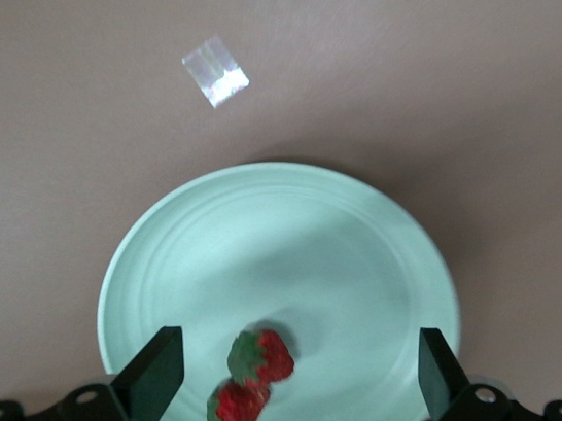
Input: Distance of the small pale scrap seen at <211, 65> relative to the strawberry seen at <260, 360>, in mm? Roughly is fine. Digits only.
Output: 166
Input: width check, the strawberry seen at <260, 360> vs 55 mm: is it wider
Output: No.
Input: What's the depth to the strawberry seen at <260, 360>, in mm? Roughly is fine. Digits only.
Output: 224
Input: Would the small pale scrap make it through a 10 mm-wide passage?
Output: No.
